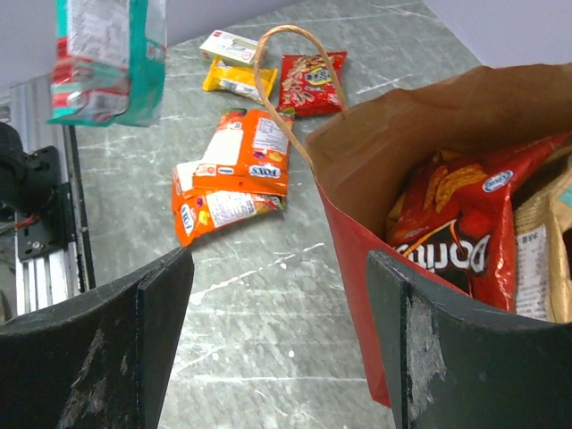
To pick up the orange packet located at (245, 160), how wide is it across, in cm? approximately 11.6 cm
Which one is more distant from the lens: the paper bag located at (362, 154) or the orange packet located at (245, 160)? the orange packet
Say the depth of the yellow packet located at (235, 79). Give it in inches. approximately 23.7 in
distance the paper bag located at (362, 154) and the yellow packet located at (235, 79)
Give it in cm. approximately 35.0 cm
